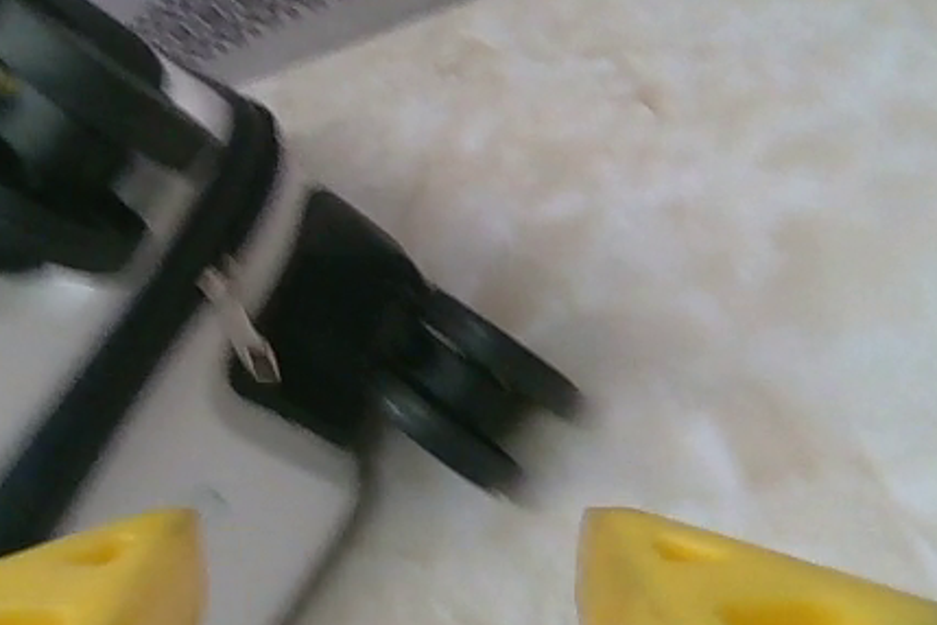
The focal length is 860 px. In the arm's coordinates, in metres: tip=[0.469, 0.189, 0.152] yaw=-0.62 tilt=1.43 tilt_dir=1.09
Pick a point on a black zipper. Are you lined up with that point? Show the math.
Black zipper: pixel (25, 510)
Where the gripper would land if it went straight down: below the image
Error right in the image ≈ -0.154 m
Error up in the image ≈ 0.087 m
Image right, in the arm's axes = (cos(yaw), sin(yaw)) = (cos(-0.62), sin(-0.62)) = (0.814, -0.581)
Image up, in the arm's axes = (-sin(yaw), cos(yaw)) = (0.581, 0.814)
Move = error right × image right + error up × image up = -0.154 × (0.814, -0.581) + 0.087 × (0.581, 0.814) = (-0.075, 0.160) m
Target = tip + move = (0.469, 0.189) + (-0.075, 0.160) = (0.394, 0.349) m
Length of the move = √((-0.075)² + 0.160²) = 0.177 m
Lined up (within 0.02 m)? 0.177 ≥ 0.02, so no
